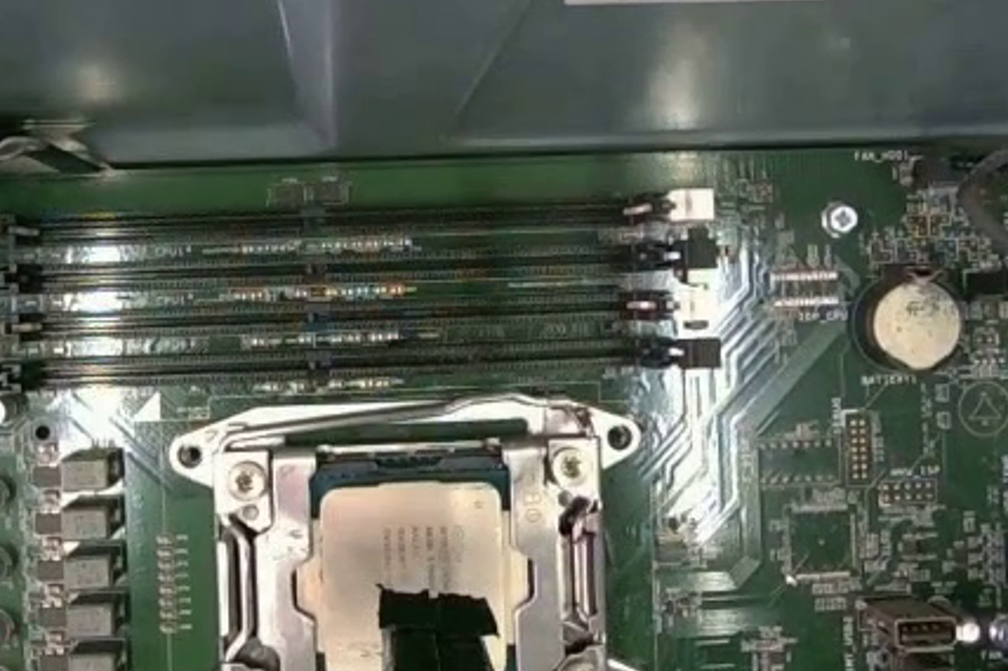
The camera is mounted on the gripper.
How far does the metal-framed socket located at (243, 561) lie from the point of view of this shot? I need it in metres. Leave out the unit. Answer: 0.202
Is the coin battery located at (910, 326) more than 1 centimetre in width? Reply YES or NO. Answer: YES
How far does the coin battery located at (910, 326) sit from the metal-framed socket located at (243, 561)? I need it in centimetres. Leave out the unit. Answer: 15.6
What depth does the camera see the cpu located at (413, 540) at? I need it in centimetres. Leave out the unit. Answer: 20.0
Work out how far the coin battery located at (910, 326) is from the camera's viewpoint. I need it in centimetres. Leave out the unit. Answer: 20.7
